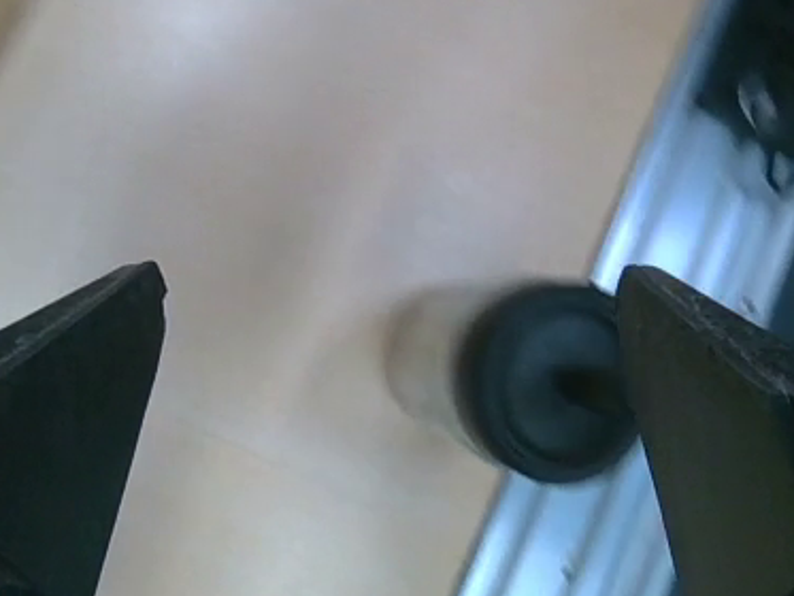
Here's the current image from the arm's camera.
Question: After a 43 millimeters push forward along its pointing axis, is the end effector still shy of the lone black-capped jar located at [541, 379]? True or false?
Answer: false

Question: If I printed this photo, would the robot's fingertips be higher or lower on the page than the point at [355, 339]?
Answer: higher

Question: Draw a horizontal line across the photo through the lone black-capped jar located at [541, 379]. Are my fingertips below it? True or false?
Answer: false

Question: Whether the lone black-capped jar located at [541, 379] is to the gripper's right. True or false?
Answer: true

